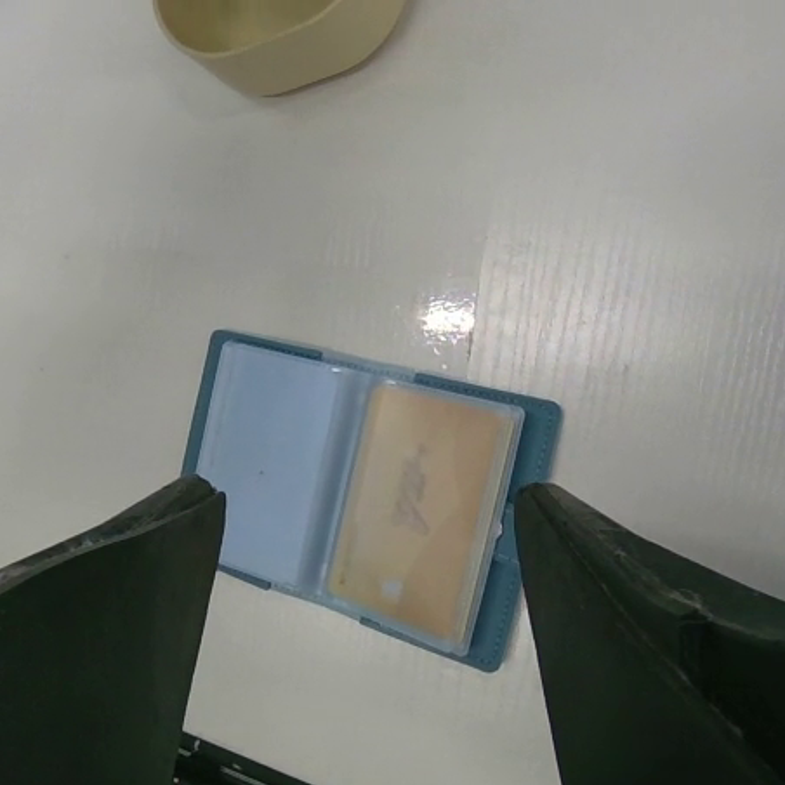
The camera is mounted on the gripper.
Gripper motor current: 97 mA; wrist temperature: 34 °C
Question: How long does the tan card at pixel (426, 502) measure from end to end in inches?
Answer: ~3.7 in.

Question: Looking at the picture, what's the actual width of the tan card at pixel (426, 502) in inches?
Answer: ~2.4 in.

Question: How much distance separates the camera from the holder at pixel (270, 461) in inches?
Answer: ~11.6 in.

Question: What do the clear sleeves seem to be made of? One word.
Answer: Plastic

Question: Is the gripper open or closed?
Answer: It's open

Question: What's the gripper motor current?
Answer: 97 mA

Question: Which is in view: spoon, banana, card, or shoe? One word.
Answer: Card

